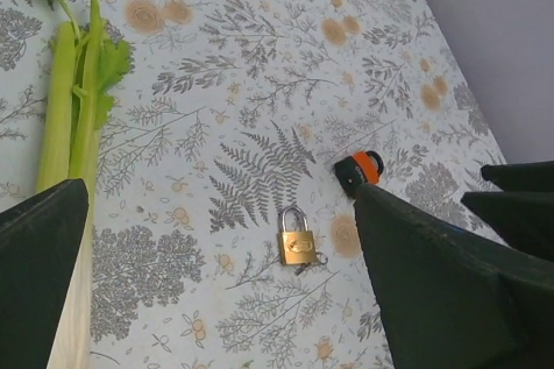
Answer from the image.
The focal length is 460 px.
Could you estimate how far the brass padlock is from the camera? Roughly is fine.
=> 45 centimeters
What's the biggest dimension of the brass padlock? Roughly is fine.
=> 6 centimeters
